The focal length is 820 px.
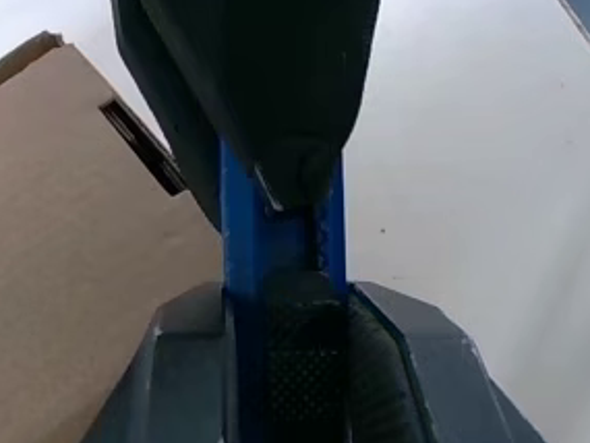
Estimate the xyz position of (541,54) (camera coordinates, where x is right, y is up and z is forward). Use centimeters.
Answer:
(7.6, 5.2, 26.4)

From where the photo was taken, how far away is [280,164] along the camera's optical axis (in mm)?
96

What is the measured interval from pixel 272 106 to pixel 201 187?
27 millimetres

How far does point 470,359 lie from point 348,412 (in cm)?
2.1

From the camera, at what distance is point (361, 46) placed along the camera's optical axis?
9.5 centimetres

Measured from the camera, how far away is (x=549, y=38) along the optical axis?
267 mm

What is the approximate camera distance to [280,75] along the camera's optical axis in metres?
0.092

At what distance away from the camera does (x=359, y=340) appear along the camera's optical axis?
0.087 m

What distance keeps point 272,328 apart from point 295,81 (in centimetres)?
2.8

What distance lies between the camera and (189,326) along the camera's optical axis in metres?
0.081

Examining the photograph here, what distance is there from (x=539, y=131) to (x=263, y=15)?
0.173m

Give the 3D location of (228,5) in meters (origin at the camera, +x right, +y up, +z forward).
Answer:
(-0.007, 0.023, 0.087)

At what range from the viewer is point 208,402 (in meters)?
0.068

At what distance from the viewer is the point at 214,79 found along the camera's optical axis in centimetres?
9.0

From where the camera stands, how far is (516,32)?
27.3 centimetres

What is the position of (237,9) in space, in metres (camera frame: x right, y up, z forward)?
(-0.006, 0.023, 0.088)
